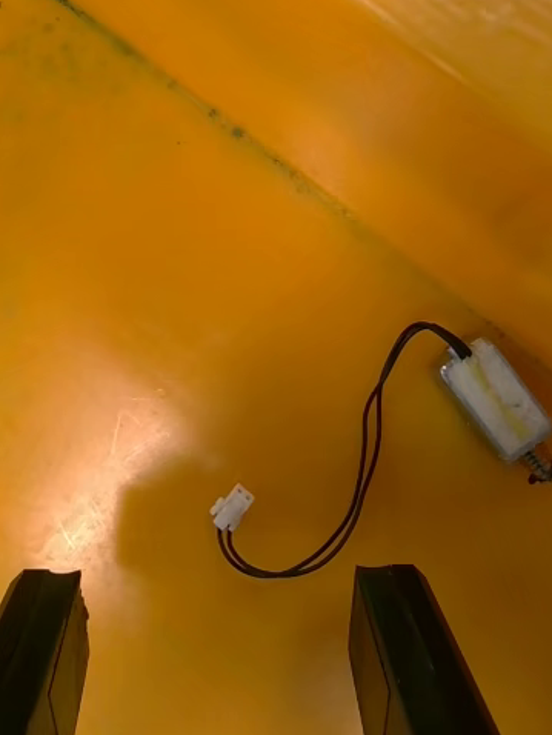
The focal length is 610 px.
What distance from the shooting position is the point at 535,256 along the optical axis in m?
0.078

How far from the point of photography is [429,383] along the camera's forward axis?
121 mm

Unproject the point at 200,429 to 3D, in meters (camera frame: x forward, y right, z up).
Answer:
(0.124, -0.015, -0.012)

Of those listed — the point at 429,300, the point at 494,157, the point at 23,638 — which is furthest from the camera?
the point at 429,300

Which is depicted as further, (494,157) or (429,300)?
(429,300)

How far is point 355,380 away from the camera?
0.122 meters

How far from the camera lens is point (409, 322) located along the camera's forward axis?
0.395 feet

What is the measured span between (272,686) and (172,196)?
0.333 feet

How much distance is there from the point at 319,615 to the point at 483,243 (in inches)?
3.18

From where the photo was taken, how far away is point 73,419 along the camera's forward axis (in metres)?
0.125

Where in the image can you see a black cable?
(360,472)

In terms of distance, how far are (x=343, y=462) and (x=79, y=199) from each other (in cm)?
7.6

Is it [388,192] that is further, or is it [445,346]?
[445,346]

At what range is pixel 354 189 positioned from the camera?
104mm

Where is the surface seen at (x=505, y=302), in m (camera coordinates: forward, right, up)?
(0.104, 0.038, 0.011)

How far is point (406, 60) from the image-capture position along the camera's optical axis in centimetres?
5.6

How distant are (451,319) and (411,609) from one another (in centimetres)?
5.4

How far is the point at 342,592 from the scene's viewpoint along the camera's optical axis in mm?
126
